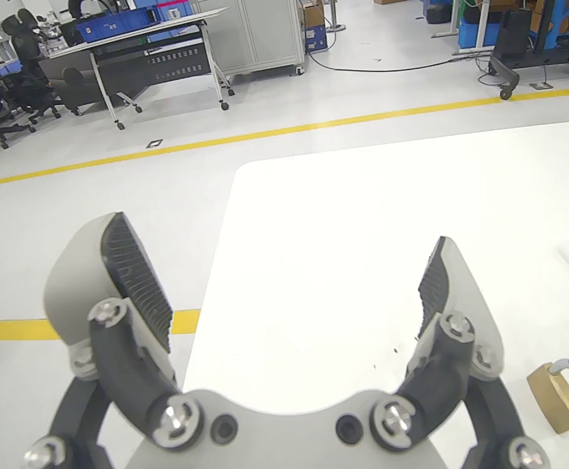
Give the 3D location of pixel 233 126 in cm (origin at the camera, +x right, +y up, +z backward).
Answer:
(-43.6, 92.9, -253.2)

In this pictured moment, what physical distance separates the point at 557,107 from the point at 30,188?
13.288 ft

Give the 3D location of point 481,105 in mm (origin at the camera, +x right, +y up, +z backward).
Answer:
(1378, 906, -1960)

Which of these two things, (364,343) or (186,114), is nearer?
(364,343)

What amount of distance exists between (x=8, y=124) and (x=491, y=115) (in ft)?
18.243

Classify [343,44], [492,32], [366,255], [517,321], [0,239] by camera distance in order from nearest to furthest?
[517,321]
[366,255]
[0,239]
[492,32]
[343,44]

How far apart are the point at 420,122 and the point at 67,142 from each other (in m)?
3.462

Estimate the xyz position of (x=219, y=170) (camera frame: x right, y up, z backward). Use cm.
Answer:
(-44.8, 44.1, -205.1)

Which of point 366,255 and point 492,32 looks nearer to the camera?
point 366,255

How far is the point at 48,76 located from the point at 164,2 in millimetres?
1548

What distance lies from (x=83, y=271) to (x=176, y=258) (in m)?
1.539

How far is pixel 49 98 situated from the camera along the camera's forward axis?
371.9 cm

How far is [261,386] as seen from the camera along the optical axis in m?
0.283

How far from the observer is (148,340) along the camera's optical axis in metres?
0.086

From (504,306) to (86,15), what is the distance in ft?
13.931

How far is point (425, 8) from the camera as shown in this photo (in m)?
3.576

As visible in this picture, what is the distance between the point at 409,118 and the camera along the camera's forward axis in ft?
6.690

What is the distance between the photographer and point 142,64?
281.2cm

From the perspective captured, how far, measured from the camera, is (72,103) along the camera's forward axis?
3.411 m

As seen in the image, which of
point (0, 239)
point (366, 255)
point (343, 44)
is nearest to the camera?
point (366, 255)

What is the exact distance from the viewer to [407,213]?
39.1 cm

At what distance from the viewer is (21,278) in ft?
5.473

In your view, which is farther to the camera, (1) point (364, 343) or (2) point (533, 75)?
(2) point (533, 75)
